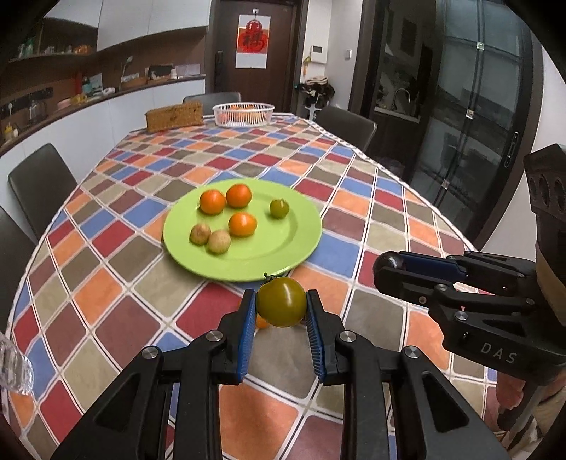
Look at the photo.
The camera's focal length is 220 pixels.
[request] Suppose the image is mirrored so that its left and right trade places. Is the wicker box at 172,117 then on the left or right side?
[reply] Right
[request] Is the right half of the image free of the wicker box at 172,117?
[reply] Yes
